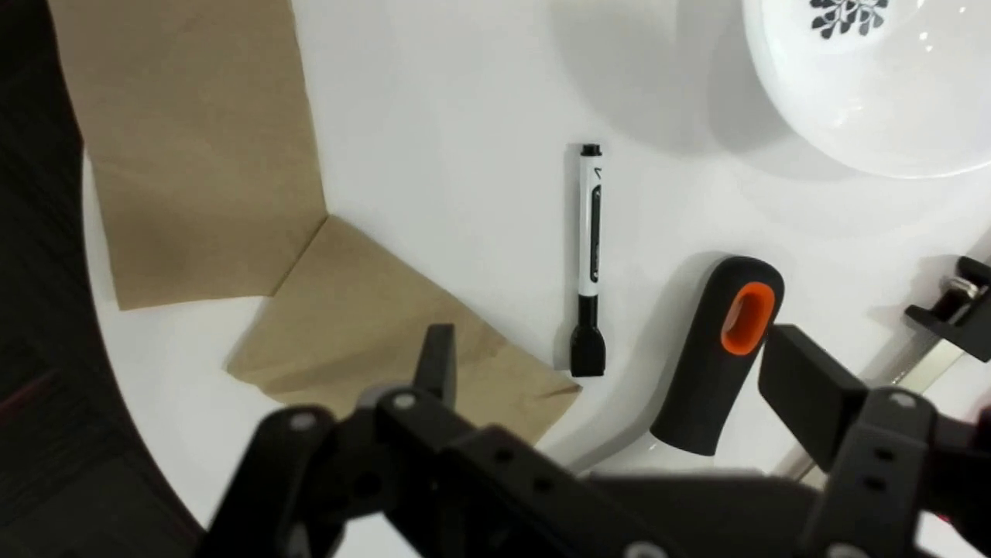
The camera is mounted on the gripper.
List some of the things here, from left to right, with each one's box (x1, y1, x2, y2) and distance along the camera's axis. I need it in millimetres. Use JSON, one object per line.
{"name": "brown paper napkin", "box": [50, 0, 326, 309], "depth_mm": 256}
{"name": "brown paper napkin", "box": [228, 216, 578, 443], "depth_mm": 295}
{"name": "black and white marker", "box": [571, 144, 605, 377], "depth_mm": 305}
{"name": "black handled utensil", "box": [595, 257, 784, 471], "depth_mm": 288}
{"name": "white bowl", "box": [743, 0, 991, 177], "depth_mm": 268}

